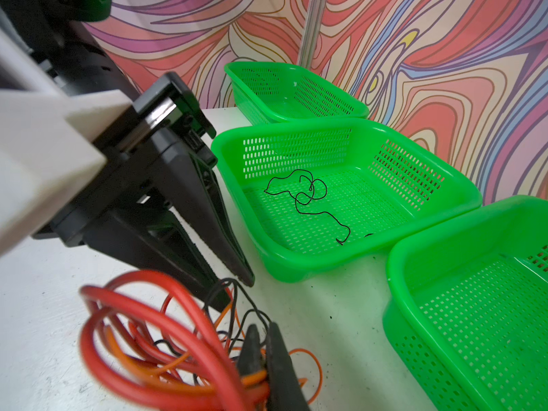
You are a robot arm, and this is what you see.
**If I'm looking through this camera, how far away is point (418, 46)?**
50.4 cm

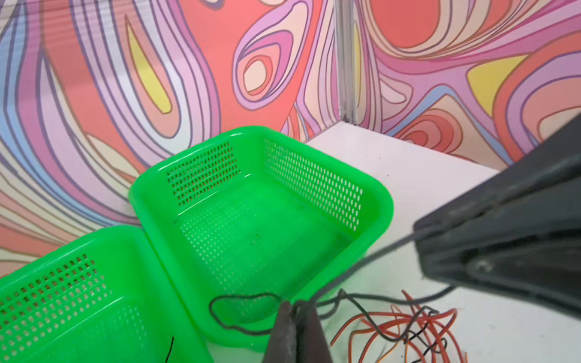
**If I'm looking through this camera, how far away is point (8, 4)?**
34.0 cm

